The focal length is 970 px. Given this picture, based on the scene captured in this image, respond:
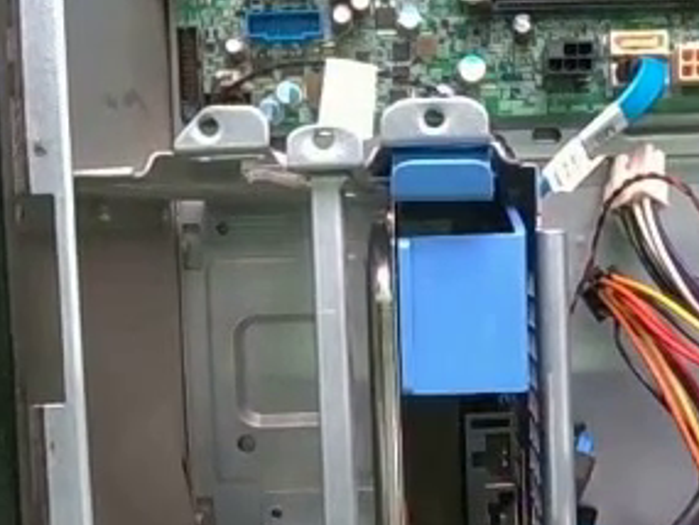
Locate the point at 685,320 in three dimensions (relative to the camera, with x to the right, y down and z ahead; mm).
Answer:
(86, 15, 242)

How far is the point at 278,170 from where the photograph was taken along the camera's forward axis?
0.573 ft

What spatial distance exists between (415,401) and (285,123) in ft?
0.510

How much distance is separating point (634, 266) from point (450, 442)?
15.9cm

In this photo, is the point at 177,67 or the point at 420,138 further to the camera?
the point at 177,67

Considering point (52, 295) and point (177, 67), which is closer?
point (52, 295)

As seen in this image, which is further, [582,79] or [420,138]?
[582,79]

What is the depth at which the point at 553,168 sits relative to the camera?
0.248 meters

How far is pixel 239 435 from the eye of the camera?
324 mm

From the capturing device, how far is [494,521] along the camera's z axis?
0.545ft

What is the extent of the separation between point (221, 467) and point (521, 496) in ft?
0.573

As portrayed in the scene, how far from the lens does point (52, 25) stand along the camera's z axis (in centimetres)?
15.3

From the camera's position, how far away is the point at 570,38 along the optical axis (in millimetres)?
289

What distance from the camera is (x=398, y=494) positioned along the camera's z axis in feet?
0.551

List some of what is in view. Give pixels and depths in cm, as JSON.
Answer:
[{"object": "disk", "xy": [462, 401], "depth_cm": 16.5}]

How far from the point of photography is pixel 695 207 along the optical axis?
30.4 cm

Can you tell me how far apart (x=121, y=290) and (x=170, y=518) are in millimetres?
74

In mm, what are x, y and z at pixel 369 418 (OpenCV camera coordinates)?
(4, 27, 171)
